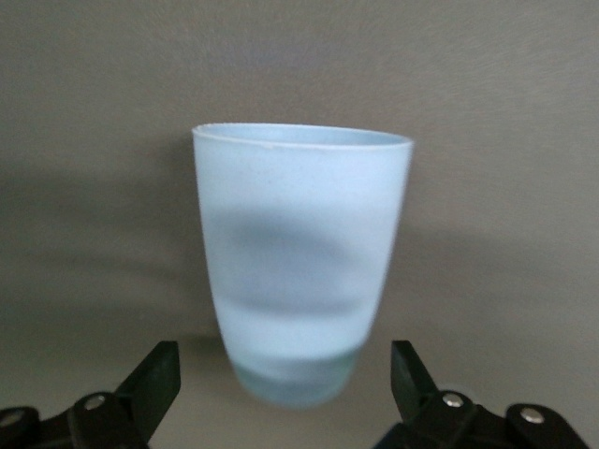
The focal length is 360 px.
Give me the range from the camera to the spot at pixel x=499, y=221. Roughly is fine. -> 0.18 m
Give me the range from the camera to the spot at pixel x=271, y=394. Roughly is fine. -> 0.16 m
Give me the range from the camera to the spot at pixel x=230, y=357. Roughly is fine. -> 0.16 m
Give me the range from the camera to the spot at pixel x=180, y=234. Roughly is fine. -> 0.17 m
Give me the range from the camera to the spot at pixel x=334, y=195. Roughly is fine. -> 0.12 m
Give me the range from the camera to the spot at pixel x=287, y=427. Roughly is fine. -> 0.21 m
